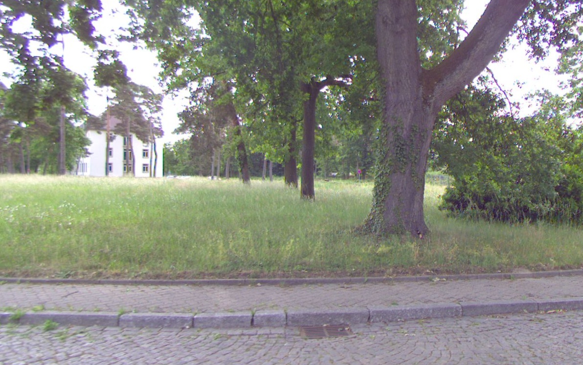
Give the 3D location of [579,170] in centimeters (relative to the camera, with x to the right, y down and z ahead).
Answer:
(907, -36, 1424)

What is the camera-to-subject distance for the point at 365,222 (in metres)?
10.3

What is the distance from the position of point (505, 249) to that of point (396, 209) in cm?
233

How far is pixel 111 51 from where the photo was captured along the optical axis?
817 centimetres

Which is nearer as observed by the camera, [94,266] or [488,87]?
[94,266]

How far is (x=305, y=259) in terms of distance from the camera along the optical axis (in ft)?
25.4

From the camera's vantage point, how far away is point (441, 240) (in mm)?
9248

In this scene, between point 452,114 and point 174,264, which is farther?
point 452,114

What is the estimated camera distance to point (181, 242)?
9308mm

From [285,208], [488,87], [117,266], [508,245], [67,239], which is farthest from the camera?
[285,208]

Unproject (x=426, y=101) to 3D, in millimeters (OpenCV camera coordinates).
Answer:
(2753, -1584, 9509)

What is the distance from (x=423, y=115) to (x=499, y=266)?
3463 mm

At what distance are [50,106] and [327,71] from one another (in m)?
4.71

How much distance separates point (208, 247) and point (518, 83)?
305 inches

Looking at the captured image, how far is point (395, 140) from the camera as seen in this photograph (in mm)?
9679

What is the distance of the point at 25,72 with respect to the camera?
7.01m

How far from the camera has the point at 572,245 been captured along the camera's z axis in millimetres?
9917

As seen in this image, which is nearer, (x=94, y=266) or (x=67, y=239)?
(x=94, y=266)

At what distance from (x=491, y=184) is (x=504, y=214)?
3.21 m

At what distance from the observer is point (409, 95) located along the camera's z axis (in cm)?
940

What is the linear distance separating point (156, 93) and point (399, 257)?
1626 centimetres

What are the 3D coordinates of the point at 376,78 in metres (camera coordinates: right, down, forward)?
(1.73, -2.03, 9.65)

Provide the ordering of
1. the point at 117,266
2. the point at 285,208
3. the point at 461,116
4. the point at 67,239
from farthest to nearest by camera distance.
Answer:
the point at 285,208 > the point at 461,116 > the point at 67,239 > the point at 117,266
